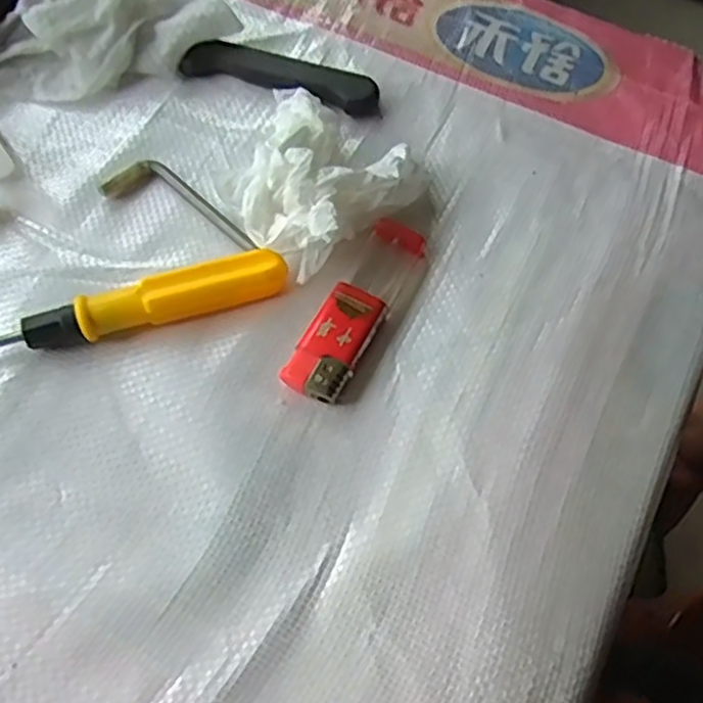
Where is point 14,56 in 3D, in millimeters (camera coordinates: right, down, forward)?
(-161, -141, 340)

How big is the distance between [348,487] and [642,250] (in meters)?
0.16

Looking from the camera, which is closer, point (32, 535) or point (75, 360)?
point (32, 535)

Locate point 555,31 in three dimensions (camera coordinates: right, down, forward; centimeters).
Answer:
(10.2, -16.0, 35.7)

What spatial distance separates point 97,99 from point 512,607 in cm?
28.4

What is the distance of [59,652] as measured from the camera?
0.23 m

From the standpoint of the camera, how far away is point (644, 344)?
0.28 m

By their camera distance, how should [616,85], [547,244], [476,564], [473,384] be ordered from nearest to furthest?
[476,564] → [473,384] → [547,244] → [616,85]

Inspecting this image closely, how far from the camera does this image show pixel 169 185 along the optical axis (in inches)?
12.35

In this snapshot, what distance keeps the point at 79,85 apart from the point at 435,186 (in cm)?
17.6

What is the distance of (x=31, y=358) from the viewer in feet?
0.91

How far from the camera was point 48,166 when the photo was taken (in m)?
0.32

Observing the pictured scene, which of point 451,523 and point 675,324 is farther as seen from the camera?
point 675,324

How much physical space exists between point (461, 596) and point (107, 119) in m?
0.26

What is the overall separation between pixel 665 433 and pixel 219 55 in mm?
259

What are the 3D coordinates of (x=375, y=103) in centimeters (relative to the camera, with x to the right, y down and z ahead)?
(1.1, -11.5, 33.0)

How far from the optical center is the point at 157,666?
0.23 m

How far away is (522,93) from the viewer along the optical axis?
339 mm

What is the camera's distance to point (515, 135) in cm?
32.6

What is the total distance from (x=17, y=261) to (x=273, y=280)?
0.11 m

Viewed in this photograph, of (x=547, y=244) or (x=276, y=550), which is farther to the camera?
(x=547, y=244)

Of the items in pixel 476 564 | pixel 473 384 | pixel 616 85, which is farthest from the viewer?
pixel 616 85

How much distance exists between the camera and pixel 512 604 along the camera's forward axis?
233 millimetres
